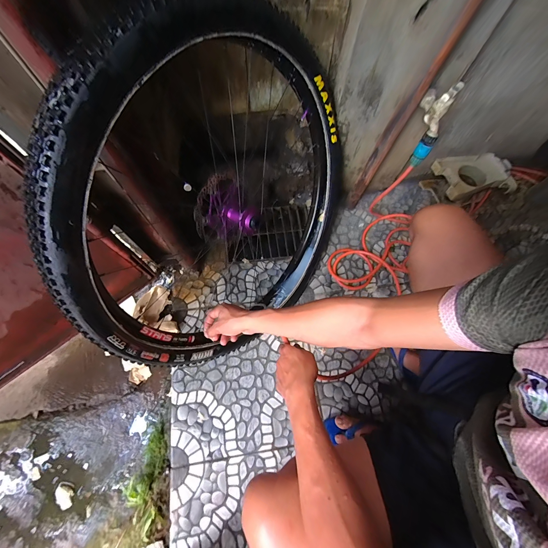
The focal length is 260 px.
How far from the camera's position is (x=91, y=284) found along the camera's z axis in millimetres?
369

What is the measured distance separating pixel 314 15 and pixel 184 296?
0.76 m

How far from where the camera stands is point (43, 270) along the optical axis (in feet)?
1.08

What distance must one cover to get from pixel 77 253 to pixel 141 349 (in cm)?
22.0

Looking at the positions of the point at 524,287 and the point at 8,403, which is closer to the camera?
the point at 524,287

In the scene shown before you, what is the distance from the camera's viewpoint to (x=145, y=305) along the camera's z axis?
80.3cm

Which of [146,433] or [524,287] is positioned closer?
[524,287]

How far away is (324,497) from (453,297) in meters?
0.28

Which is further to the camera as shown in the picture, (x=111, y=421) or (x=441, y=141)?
(x=441, y=141)

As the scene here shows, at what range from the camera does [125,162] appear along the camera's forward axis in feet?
1.41

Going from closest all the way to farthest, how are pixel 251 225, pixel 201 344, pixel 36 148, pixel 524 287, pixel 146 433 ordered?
pixel 524 287 → pixel 36 148 → pixel 251 225 → pixel 201 344 → pixel 146 433

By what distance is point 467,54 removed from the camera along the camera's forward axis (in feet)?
1.85

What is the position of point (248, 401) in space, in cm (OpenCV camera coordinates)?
(-7.1, 34.8, 70.7)

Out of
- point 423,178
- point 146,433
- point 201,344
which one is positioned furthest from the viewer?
point 423,178

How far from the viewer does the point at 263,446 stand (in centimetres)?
66.9

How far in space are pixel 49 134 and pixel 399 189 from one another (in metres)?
1.03

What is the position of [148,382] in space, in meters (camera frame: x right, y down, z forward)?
(-0.357, 0.309, 0.738)

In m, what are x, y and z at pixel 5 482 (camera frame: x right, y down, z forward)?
(-0.665, 0.515, 0.642)

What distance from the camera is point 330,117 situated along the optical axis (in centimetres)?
63.8

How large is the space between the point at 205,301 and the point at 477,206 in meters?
1.05

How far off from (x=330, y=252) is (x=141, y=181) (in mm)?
620

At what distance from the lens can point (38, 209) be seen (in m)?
0.30

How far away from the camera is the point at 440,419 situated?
17.70 inches
